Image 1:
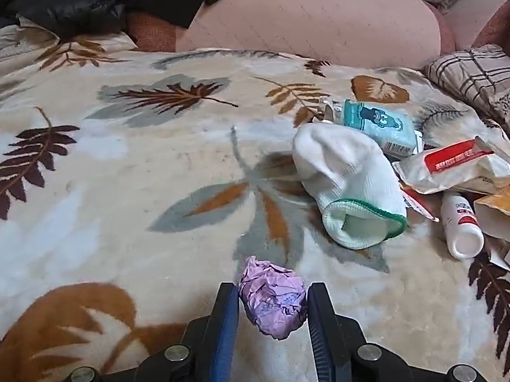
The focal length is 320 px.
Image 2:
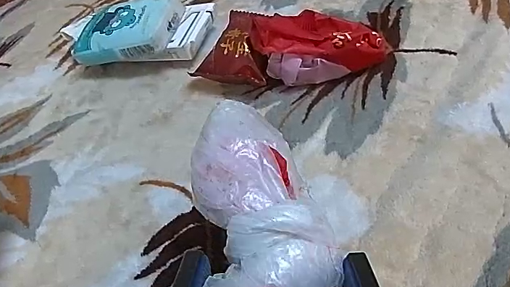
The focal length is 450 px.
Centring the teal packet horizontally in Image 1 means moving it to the left.
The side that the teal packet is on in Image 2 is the left.
